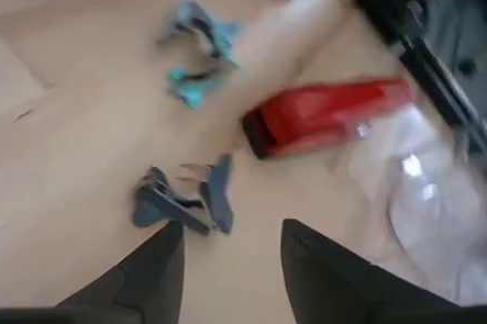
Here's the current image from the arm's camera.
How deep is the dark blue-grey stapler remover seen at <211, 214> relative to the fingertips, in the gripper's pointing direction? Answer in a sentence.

Projected onto the approach axis, the distance from the fingertips to the dark blue-grey stapler remover seen at <211, 214> comes to 60 mm.

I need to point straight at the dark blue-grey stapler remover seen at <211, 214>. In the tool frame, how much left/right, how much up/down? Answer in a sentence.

The gripper should go 6 mm to the left and 24 mm down.

